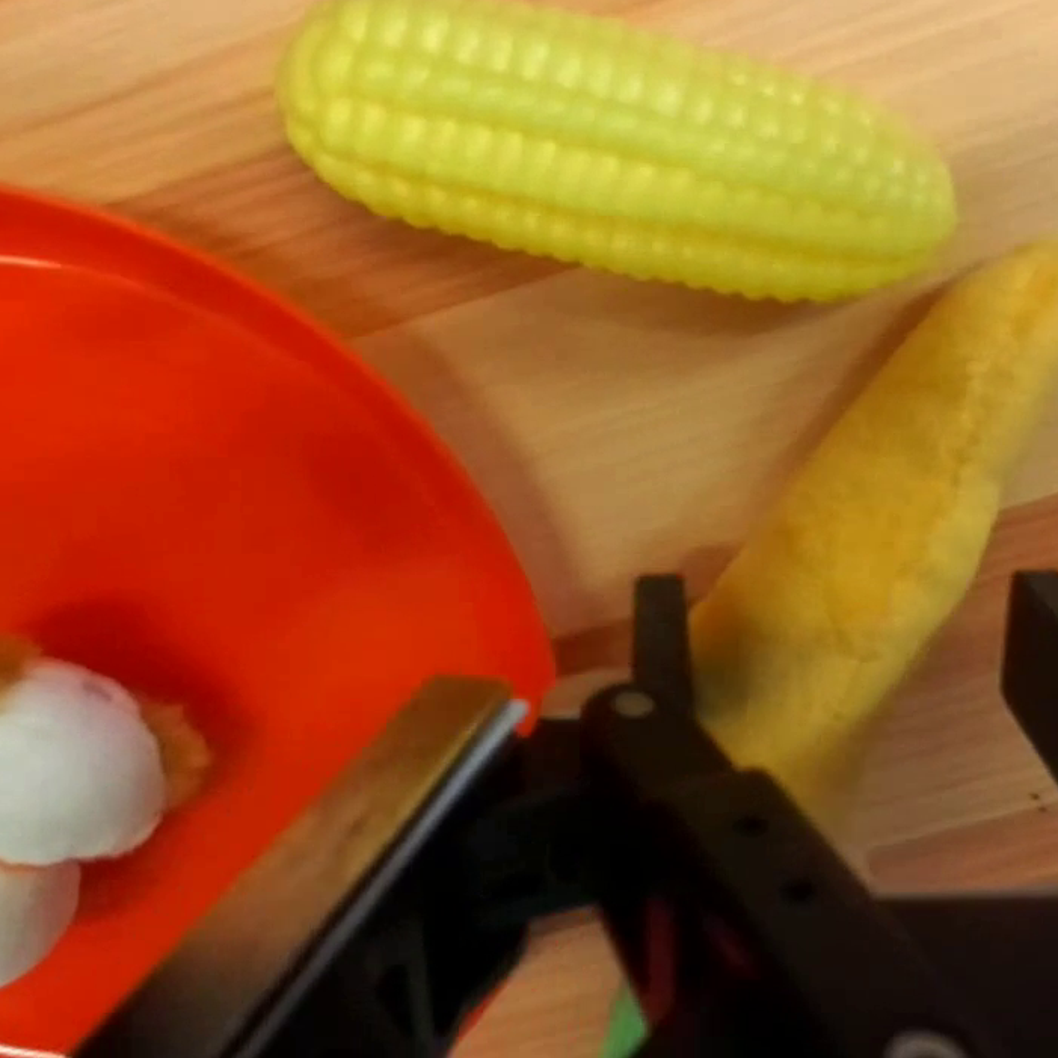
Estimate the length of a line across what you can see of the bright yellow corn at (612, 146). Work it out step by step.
Real size ≈ 9.1 cm
Edges: (281, 70), (954, 225)
Size in pixels = √((954 − 281)² + (225 − 70)²) = 691 px
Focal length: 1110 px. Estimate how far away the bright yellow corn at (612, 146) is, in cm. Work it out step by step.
Depth = focal length × real size / size in pixels = 1110 × 9.1 / 691 = 14.6 cm
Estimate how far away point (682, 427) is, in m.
0.182
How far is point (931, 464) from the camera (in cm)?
16.2
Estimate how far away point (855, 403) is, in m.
0.174
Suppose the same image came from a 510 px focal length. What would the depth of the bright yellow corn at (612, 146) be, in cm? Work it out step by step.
Depth = focal length × real size / size in pixels = 510 × 9.1 / 691 = 6.7 cm
